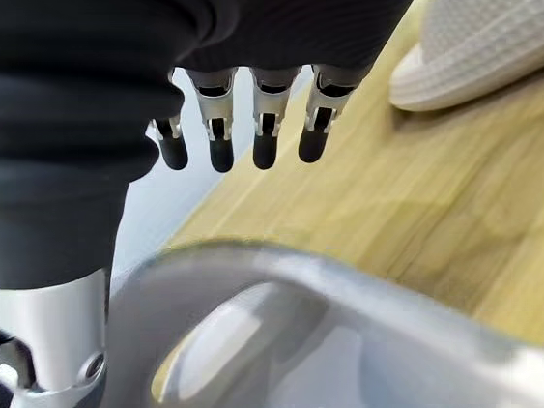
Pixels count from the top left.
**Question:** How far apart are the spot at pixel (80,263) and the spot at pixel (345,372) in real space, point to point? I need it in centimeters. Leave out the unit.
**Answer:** 11.0

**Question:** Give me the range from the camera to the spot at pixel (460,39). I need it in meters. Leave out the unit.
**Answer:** 0.207

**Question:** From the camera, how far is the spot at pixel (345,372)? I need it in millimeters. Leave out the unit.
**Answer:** 124

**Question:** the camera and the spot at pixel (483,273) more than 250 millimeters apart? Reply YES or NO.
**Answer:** NO

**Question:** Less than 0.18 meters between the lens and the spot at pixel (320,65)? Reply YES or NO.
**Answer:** YES

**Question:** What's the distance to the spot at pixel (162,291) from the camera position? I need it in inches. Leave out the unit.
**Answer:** 4.3

